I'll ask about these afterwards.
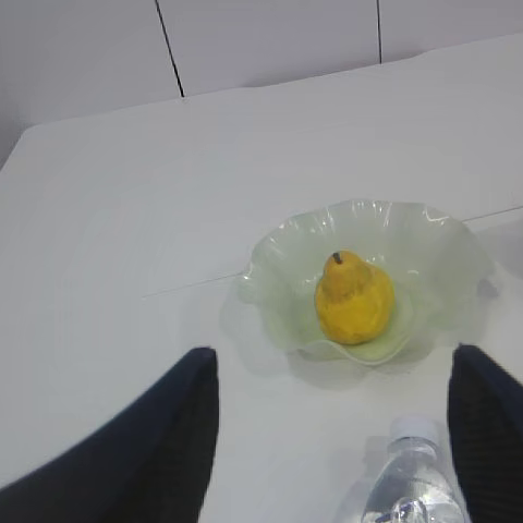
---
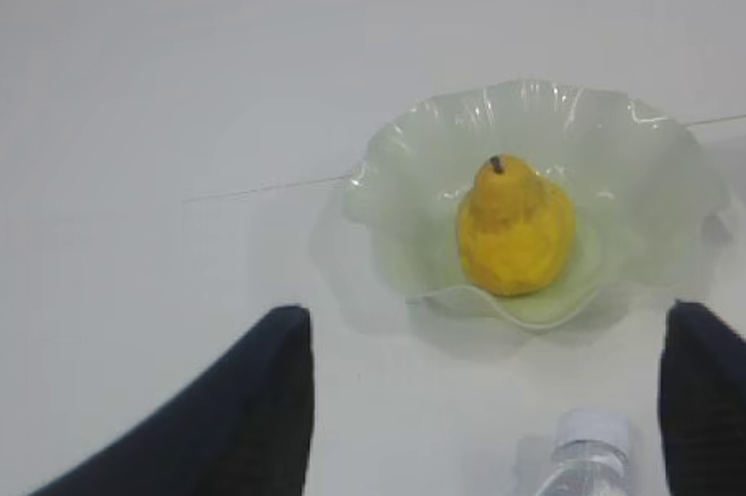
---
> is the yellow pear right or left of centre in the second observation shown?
right
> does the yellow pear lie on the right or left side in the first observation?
right
